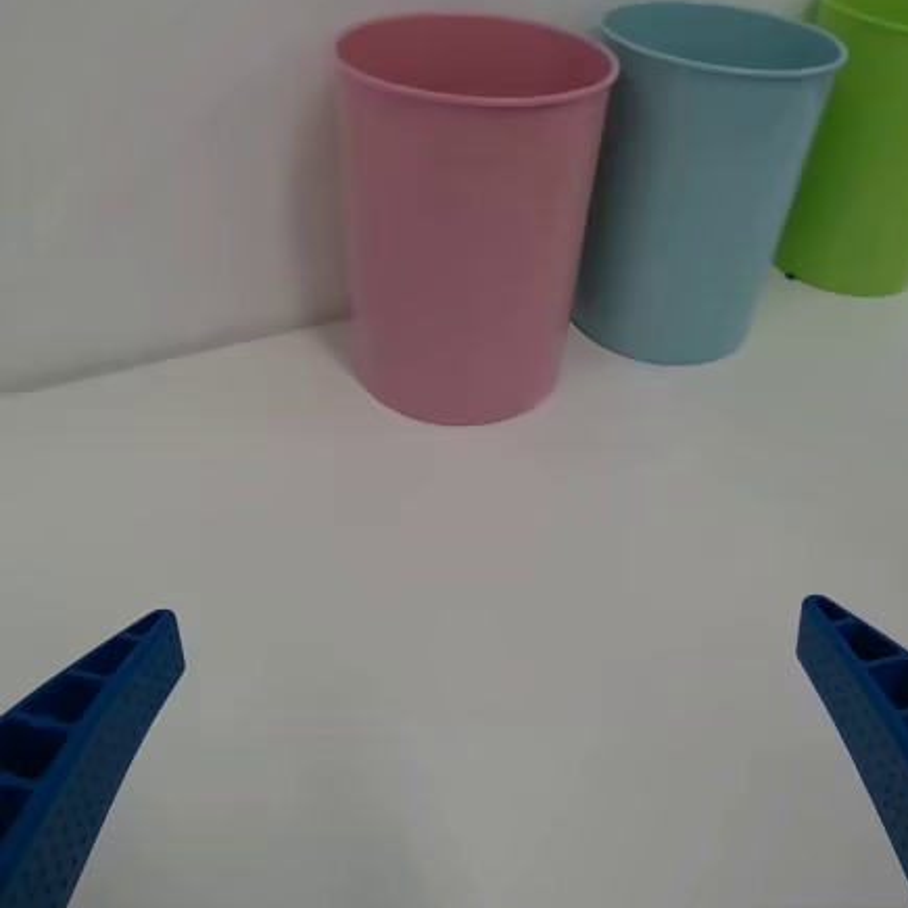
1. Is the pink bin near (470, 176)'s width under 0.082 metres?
no
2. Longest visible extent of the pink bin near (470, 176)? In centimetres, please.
26.4 centimetres, roughly.
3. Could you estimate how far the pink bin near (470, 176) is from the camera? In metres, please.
Looks like 0.439 metres.
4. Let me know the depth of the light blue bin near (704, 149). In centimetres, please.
That's 51.7 centimetres.
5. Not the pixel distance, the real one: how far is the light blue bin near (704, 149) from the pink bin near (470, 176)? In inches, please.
roughly 6.6 inches
